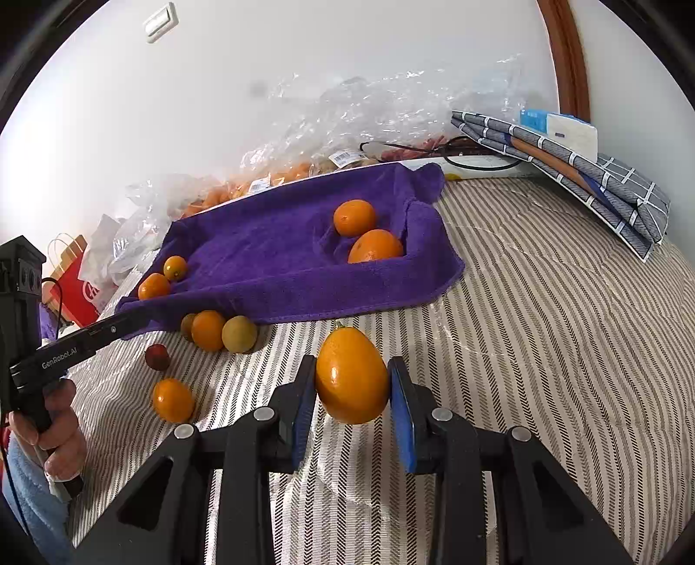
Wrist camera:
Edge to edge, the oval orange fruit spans 2.9 cm.
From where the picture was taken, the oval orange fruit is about 9.8 cm away.
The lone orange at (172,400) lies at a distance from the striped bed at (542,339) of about 24.0 cm.
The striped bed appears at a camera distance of 13.2 cm.
